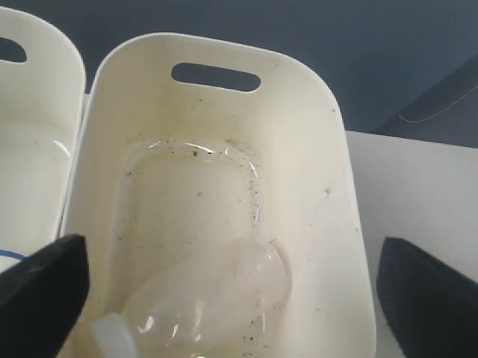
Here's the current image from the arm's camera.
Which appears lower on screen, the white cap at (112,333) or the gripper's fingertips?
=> The white cap at (112,333)
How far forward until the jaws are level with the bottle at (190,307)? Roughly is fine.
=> 16 centimetres
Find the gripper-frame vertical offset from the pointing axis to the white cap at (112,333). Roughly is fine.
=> Down: 14 centimetres
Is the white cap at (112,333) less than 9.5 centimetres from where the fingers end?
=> No
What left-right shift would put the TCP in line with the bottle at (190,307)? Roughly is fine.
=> Left: 4 centimetres
